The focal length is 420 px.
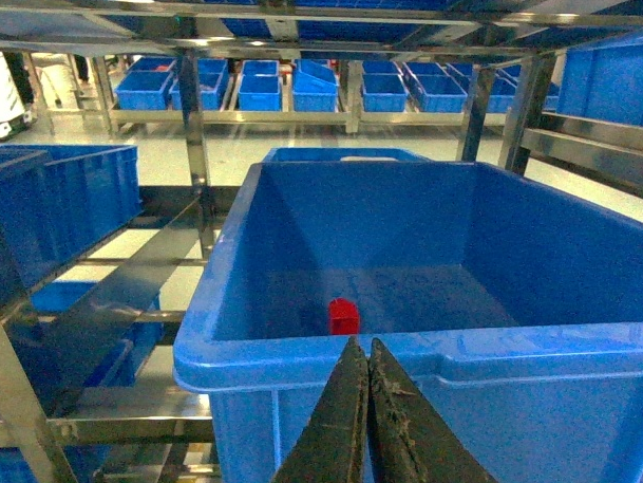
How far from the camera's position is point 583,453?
8.76 inches

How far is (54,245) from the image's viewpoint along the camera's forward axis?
66.9cm

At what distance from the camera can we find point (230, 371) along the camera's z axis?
17.5cm

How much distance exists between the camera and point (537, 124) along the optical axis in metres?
0.955

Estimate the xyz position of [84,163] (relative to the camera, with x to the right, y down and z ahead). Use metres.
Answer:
(-0.429, -0.142, 0.768)

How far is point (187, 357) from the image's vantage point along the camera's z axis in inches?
7.05

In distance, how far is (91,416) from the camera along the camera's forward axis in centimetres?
38.2

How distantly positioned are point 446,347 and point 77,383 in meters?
0.423

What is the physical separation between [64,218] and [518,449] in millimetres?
736

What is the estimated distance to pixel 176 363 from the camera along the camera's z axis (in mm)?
181

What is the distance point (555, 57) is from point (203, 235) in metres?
0.893

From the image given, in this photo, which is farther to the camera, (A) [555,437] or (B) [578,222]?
(B) [578,222]

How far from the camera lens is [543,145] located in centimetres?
89.9

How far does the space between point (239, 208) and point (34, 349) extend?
0.214 meters

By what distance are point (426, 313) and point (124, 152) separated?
76.2 centimetres

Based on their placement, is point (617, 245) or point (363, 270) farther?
point (363, 270)

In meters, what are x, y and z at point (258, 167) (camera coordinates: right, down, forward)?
(-0.090, -0.105, 0.603)

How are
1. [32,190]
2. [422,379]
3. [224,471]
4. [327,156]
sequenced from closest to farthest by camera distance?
[422,379]
[224,471]
[32,190]
[327,156]

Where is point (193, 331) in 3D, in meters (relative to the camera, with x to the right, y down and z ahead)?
(-0.060, 0.042, 0.197)

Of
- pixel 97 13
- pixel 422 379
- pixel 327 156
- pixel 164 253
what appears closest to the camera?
pixel 422 379

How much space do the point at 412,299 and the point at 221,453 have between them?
0.419 m

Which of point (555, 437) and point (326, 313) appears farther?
point (326, 313)

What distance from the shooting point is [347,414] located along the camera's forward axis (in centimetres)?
7.2
